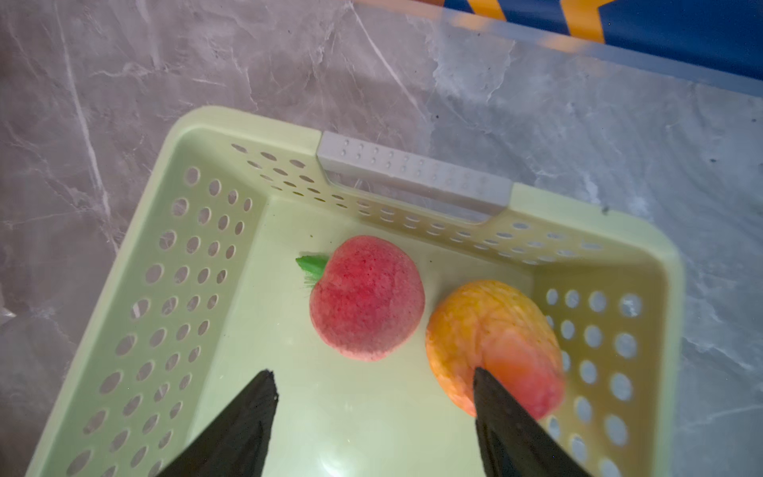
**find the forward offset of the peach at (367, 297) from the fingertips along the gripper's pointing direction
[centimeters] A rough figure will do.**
4 centimeters

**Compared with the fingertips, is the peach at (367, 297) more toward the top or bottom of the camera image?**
top

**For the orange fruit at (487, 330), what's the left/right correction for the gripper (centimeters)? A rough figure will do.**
right: 5 centimeters

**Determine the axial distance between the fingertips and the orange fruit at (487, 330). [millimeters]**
25 millimeters

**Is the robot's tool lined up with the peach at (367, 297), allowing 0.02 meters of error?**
yep

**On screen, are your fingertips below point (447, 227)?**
yep

